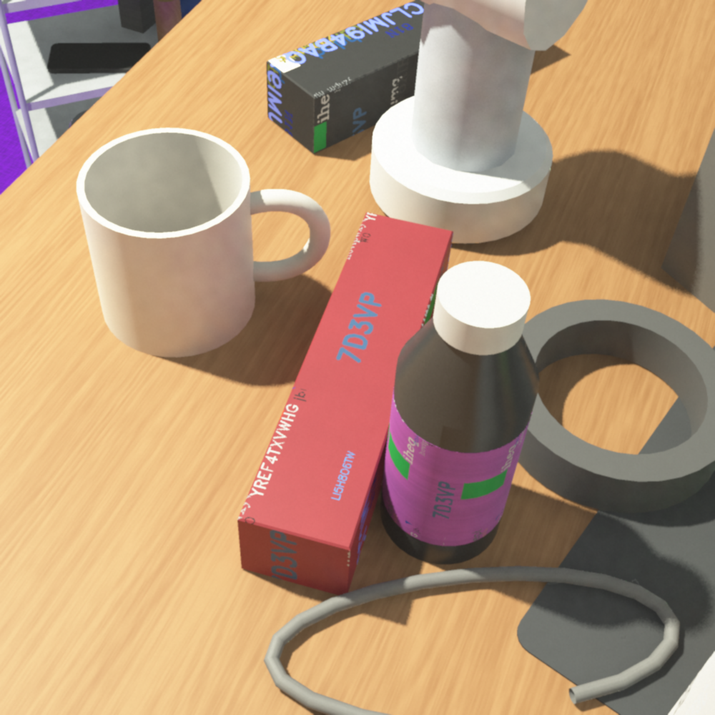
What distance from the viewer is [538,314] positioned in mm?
465

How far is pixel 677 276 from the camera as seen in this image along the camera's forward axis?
51.8cm

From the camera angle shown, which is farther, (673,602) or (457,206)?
(457,206)

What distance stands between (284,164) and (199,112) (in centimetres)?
6.9

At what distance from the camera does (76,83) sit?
140.9cm

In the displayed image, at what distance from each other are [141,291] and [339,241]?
128 mm

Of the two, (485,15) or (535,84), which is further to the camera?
(535,84)

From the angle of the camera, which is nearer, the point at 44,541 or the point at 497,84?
the point at 44,541

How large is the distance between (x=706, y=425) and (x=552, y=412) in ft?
0.223

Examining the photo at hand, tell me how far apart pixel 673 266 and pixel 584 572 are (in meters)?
0.193

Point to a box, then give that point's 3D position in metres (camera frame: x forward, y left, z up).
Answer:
[342,411], at (0.406, 0.006, -0.022)

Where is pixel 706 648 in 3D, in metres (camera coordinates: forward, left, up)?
(0.386, -0.135, -0.112)

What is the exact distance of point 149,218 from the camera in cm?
49.4

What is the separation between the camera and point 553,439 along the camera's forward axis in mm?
418

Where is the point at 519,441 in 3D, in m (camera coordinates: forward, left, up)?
(0.357, -0.058, -0.030)

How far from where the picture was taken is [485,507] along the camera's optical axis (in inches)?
14.88

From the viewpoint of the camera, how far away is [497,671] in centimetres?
37.7

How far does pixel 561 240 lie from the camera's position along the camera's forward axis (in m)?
0.536
